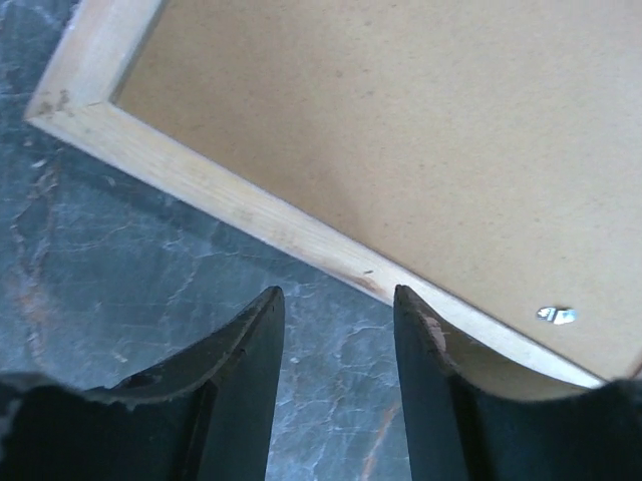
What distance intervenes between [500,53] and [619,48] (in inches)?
2.36

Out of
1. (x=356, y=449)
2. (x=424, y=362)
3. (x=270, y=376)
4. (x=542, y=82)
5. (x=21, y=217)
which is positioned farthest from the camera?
(x=356, y=449)

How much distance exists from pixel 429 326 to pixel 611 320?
18.7 centimetres

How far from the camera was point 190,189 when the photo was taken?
0.148 metres

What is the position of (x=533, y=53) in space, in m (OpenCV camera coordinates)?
(0.085, -0.075, 0.168)

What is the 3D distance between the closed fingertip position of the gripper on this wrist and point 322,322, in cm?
5.0

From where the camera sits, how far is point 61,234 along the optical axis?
0.513 feet

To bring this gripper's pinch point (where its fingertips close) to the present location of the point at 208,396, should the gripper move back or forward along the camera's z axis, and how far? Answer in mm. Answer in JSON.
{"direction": "back", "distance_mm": 82}

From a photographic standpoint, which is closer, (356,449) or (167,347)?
(167,347)

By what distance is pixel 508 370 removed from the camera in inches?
3.04

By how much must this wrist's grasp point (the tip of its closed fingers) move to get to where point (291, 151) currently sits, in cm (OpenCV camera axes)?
(-1.6, -5.2, 1.2)

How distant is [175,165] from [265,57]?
0.048 metres

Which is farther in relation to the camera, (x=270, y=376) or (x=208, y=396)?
(x=270, y=376)

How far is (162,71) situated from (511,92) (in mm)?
131

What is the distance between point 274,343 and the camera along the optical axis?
0.124m

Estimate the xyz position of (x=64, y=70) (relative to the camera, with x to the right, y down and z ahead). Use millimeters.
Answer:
(-74, -49, 128)

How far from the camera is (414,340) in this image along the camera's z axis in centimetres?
10.0

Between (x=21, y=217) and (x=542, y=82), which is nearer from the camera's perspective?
(x=21, y=217)

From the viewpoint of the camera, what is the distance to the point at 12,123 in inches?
5.60

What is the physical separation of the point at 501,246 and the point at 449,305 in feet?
0.119

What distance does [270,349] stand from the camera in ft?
0.381

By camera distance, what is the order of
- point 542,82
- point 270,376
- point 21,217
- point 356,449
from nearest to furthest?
point 270,376 → point 21,217 → point 542,82 → point 356,449

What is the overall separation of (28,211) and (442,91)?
6.09 inches

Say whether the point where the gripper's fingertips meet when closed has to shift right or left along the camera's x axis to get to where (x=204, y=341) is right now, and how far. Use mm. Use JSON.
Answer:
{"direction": "left", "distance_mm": 31}

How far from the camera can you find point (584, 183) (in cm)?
19.4

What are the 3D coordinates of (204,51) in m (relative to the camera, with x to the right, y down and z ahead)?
(-0.038, -0.062, 0.144)

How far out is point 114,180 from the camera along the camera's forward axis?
15.5 centimetres
